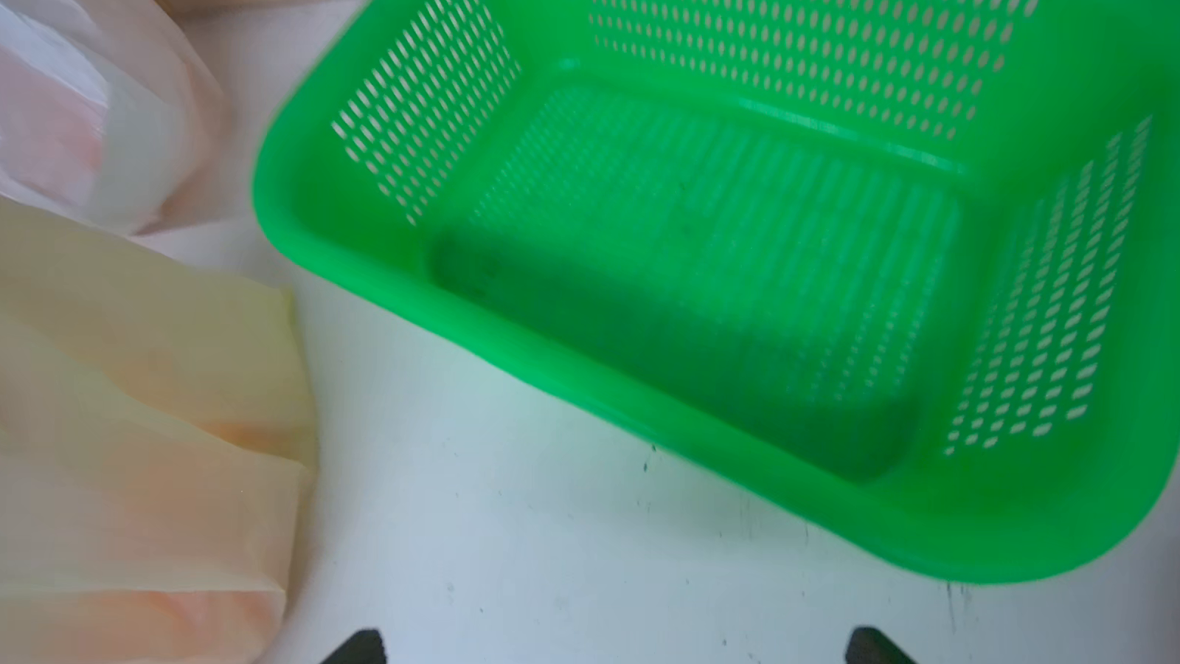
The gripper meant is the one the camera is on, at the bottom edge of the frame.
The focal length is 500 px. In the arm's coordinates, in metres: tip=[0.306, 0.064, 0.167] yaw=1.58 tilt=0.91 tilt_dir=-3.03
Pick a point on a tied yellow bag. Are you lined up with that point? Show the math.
Tied yellow bag: pixel (103, 430)
Going straight down, the gripper lands at: (655, 644)
Error right in the image: about -0.191 m
Error up in the image: about 0.065 m
Image right, in the arm's axes = (cos(yaw), sin(yaw)) = (cos(1.58), sin(1.58)) = (-0.009, 1.000)
Image up, in the arm's axes = (-sin(yaw), cos(yaw)) = (-1.000, -0.009)
Move = error right * image right + error up * image up = -0.191 * (-0.009, 1.000) + 0.065 * (-1.000, -0.009) = (-0.063, -0.192) m
Target = tip + move = (0.306, 0.064) + (-0.063, -0.192) = (0.243, -0.128) m
Length of the move = sqrt((-0.063)^2 + (-0.192)^2) = 0.202 m
Lined up (within 0.02 m)? 0.202 >= 0.02, so no
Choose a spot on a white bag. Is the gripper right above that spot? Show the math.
White bag: pixel (49, 83)
Going straight down, the gripper lands at: (655, 644)
Error right in the image: about -0.342 m
Error up in the image: about 0.275 m
Image right, in the arm's axes = (cos(yaw), sin(yaw)) = (cos(1.58), sin(1.58)) = (-0.009, 1.000)
Image up, in the arm's axes = (-sin(yaw), cos(yaw)) = (-1.000, -0.009)
Move = error right * image right + error up * image up = -0.342 * (-0.009, 1.000) + 0.275 * (-1.000, -0.009) = (-0.272, -0.344) m
Target = tip + move = (0.306, 0.064) + (-0.272, -0.344) = (0.034, -0.280) m
Length of the move = sqrt((-0.272)^2 + (-0.344)^2) = 0.439 m
Lined up (within 0.02 m)? 0.439 >= 0.02, so no
